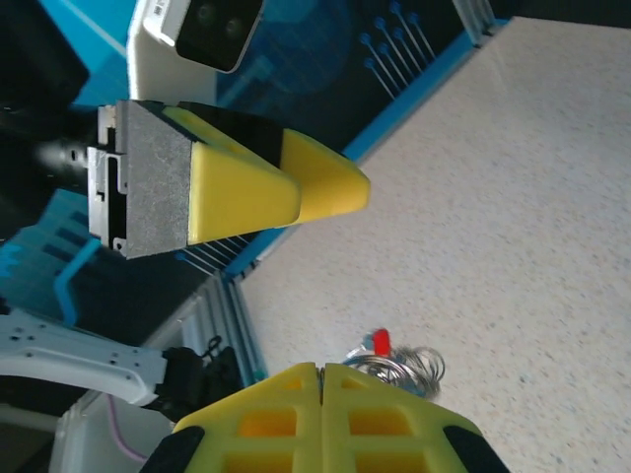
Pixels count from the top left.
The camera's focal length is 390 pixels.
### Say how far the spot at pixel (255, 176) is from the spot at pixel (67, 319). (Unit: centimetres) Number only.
85.0

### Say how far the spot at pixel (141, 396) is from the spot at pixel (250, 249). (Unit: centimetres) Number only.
40.3

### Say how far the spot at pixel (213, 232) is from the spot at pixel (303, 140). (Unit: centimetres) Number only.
9.7

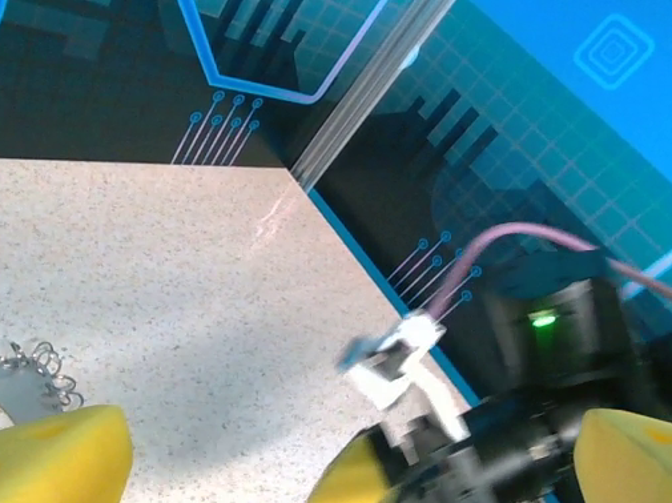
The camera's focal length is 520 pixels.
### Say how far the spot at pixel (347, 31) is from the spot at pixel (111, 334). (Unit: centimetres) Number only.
53.6

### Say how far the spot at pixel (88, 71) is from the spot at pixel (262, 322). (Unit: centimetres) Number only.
34.6

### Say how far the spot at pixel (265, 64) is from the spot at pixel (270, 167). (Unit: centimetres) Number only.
23.3

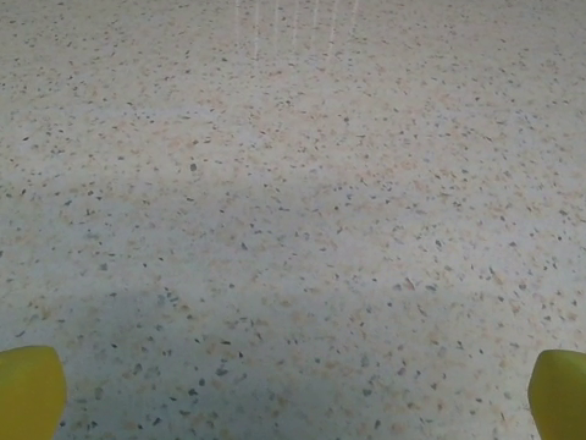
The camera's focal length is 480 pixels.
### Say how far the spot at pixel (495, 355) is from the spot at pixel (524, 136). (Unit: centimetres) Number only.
15.0

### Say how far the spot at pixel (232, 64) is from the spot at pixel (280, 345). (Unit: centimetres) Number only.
20.0

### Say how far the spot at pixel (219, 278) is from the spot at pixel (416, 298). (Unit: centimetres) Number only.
8.4

